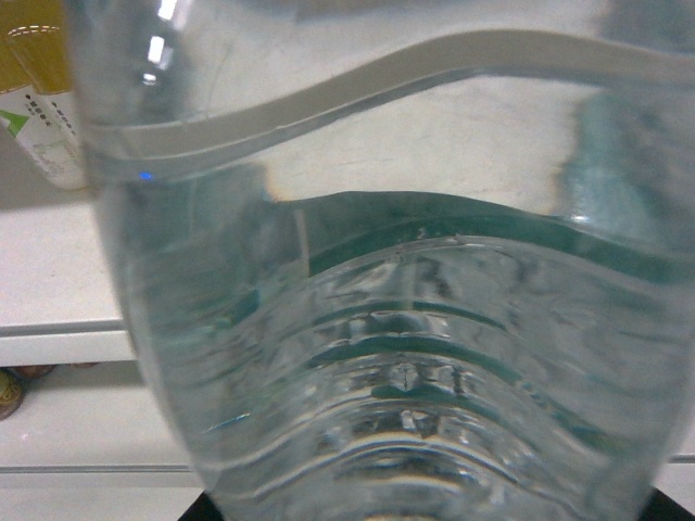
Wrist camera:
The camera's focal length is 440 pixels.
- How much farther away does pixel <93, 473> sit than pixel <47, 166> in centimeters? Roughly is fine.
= 15
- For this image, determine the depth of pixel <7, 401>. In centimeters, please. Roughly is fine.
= 59
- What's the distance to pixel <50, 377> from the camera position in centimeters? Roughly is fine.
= 64
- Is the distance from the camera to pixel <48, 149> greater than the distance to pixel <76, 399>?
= no
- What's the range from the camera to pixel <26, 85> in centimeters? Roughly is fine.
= 34
